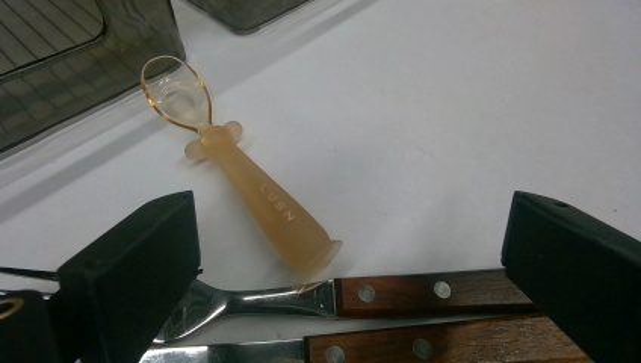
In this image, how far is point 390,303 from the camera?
110mm

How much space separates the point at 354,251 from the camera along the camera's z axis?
131 mm

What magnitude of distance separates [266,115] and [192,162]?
4.4 centimetres

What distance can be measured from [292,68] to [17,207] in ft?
0.47

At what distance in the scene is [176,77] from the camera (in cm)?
17.9

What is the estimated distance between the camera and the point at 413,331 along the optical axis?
10.4 cm

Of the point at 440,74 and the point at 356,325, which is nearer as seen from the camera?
the point at 356,325

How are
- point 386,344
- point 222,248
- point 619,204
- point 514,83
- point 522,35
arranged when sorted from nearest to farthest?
1. point 386,344
2. point 222,248
3. point 619,204
4. point 514,83
5. point 522,35

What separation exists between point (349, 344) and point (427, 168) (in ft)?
0.29

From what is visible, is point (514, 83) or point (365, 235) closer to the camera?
point (365, 235)

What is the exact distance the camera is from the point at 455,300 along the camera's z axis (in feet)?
0.37

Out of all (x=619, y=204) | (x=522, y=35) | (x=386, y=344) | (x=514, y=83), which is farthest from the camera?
(x=522, y=35)

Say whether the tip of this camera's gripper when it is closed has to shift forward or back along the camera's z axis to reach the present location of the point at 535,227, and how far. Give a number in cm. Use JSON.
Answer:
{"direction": "back", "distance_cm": 3.5}

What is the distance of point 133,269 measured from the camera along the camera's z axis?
0.199ft

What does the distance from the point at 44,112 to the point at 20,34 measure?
88mm

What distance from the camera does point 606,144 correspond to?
6.80 inches

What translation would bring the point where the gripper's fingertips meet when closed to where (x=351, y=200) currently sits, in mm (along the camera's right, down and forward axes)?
(4, 1, 31)

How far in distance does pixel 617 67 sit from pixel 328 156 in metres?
0.21

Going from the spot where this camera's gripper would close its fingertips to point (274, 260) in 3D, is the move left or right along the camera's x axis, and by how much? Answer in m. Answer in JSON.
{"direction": "left", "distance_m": 0.027}

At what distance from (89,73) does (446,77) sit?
18.7cm

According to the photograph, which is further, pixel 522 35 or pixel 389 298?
pixel 522 35

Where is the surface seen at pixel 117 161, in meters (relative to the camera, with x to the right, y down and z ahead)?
(-0.092, -0.009, 0.148)

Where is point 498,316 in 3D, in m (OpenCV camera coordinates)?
(0.060, 0.046, 0.111)

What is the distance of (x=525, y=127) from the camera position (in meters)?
0.18

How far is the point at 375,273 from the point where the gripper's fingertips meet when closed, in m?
0.03

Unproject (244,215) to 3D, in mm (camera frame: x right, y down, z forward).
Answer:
(-32, 14, 137)

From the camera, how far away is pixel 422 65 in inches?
7.87
